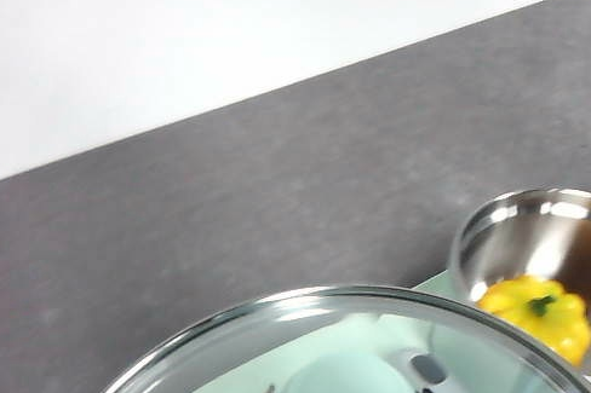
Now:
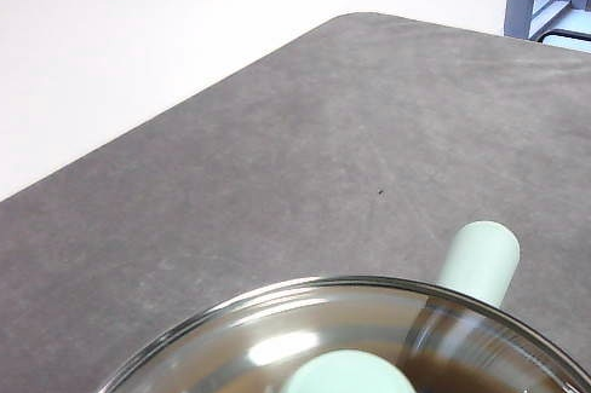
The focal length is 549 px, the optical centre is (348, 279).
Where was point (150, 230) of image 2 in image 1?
[417, 124]
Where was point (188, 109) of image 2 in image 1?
[451, 39]
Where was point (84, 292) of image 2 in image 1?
[373, 152]
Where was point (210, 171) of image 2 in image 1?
[461, 93]
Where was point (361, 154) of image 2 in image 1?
[576, 113]
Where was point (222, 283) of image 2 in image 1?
[460, 174]
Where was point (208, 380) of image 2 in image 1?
[520, 207]
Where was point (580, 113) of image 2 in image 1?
out of view
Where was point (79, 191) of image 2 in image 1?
[370, 82]
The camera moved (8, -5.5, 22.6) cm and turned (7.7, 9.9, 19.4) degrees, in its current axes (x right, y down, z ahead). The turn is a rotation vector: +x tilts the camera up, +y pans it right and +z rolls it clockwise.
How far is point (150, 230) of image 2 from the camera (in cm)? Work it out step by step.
Same point in image 1: (417, 124)
Lens distortion: small
Corrected for the turn = (417, 124) rotated by (-7.7, -9.9, -19.4) degrees = (281, 202)
Disparity in x = 281 - 150 = 131 px
Pixels from centre = 281 - 348 = -67 px
Depth = (focal length * move right - pixels from centre * move ahead) / disparity = (549 * 8 - (-67) * 22.6) / 131 = (4392 - (-1514.2)) / 131 = 5906.2 / 131 = 45.1 cm
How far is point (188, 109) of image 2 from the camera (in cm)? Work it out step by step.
Same point in image 1: (451, 39)
Lens distortion: small
Corrected for the turn = (451, 39) rotated by (-7.7, -9.9, -19.4) degrees = (285, 119)
Disparity in x = 285 - 188 = 97 px
Pixels from centre = 285 - 348 = -63 px
Depth = (focal length * move right - pixels from centre * move ahead) / disparity = (549 * 8 - (-63) * 22.6) / 97 = (4392 - (-1423.8)) / 97 = 5815.8 / 97 = 60.0 cm
